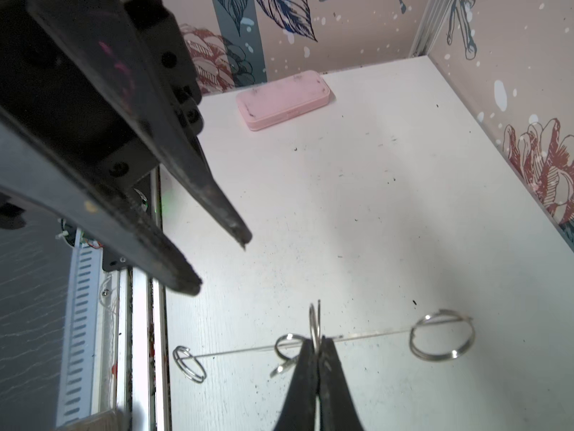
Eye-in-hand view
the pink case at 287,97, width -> Something like 9.4 centimeters.
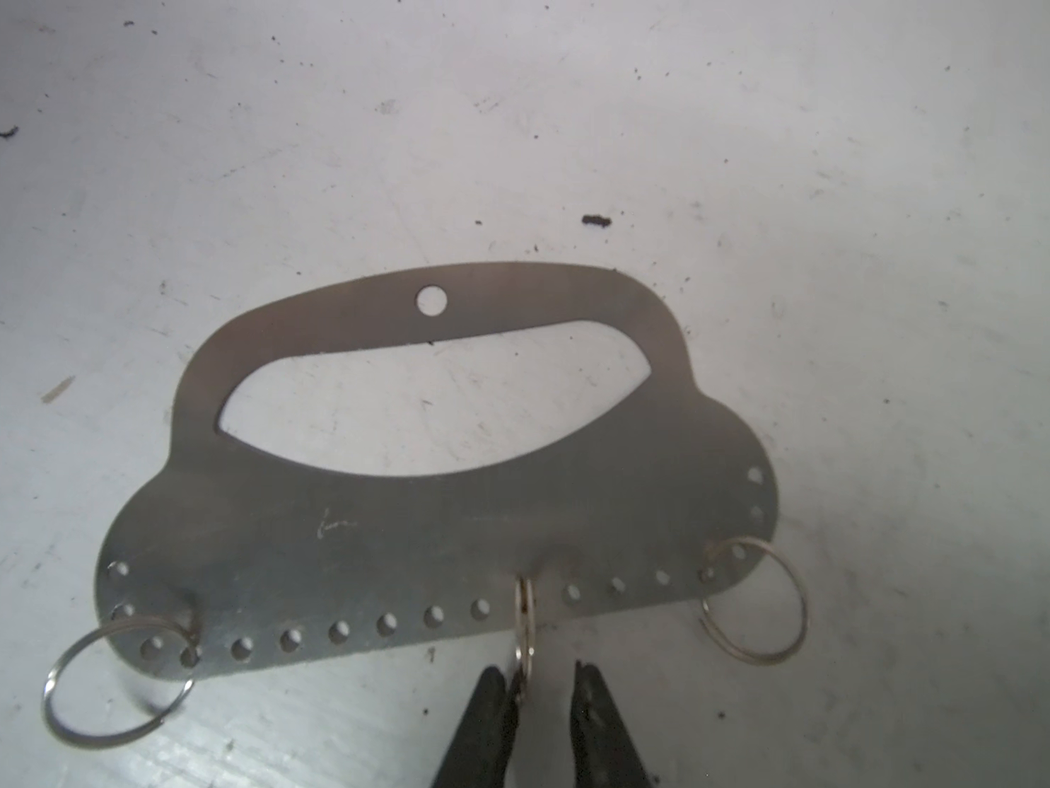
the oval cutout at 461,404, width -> Something like 3.0 centimeters.
